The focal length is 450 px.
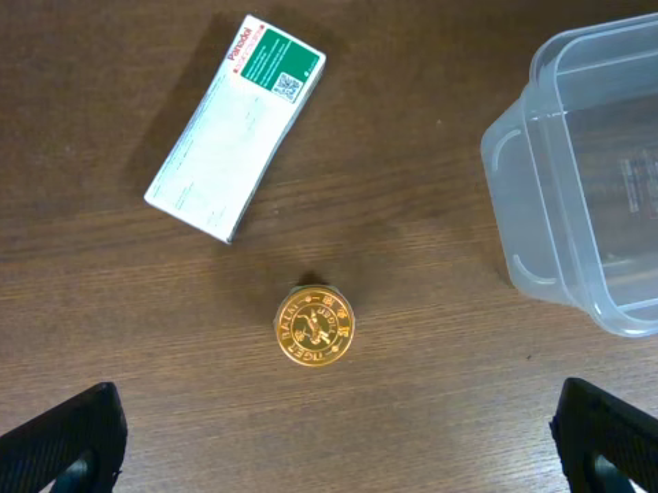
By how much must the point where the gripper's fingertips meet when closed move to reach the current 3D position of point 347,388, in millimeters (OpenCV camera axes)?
(9, 51, 172)

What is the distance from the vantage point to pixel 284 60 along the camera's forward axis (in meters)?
0.25

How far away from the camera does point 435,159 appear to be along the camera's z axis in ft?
0.92

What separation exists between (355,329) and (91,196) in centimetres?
17.8

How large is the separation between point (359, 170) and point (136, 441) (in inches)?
8.21

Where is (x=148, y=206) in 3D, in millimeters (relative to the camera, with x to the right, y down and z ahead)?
(-108, -24, 271)

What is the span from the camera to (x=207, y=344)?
266mm

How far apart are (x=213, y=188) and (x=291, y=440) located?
154 mm

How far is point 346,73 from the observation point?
0.925 ft

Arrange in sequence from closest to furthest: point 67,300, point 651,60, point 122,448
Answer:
point 122,448 → point 651,60 → point 67,300

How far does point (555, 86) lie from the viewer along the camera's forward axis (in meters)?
0.17

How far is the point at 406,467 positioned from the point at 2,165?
0.30 meters

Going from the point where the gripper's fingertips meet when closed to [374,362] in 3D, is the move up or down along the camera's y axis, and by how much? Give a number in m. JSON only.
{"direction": "down", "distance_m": 0.036}

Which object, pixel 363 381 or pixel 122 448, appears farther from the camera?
pixel 363 381

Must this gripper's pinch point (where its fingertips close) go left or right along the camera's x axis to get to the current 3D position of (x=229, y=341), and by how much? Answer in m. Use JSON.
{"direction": "left", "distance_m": 0.061}

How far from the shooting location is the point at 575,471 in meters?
0.09

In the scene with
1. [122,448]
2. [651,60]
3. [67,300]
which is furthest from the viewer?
[67,300]

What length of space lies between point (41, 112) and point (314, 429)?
0.826 feet

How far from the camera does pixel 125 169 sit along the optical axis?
0.27 metres

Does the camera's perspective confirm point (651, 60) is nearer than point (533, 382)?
Yes

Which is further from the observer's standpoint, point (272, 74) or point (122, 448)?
point (272, 74)

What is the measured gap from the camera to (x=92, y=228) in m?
0.27

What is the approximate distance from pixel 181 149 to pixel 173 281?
78mm

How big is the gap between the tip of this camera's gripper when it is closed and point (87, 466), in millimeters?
49

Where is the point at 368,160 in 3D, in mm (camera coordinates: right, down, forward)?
(25, -53, 278)

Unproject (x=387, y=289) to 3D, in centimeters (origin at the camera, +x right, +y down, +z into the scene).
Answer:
(3.6, 2.6, 27.2)

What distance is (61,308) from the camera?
0.27 metres
